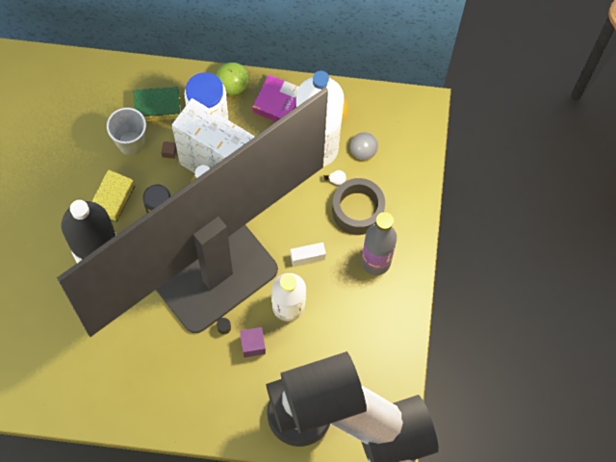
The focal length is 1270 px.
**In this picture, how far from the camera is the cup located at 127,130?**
Somewhere near 2.6 meters.

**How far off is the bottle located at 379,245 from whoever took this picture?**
2.4 meters or so.

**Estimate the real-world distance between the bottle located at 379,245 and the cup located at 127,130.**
They're about 0.6 meters apart.

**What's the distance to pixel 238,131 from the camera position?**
2.4 meters from the camera.

